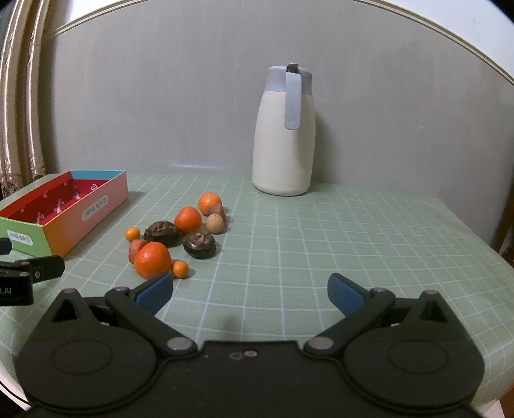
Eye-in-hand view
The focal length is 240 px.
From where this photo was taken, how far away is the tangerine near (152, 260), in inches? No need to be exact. 9 inches or so.
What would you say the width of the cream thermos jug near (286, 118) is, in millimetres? That'd be about 119 millimetres.
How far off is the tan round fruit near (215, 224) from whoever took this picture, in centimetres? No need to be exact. That's 33 centimetres.
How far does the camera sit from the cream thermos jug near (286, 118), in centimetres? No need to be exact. 37 centimetres, roughly.
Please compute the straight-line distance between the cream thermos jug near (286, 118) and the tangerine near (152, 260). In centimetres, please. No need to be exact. I get 30 centimetres.
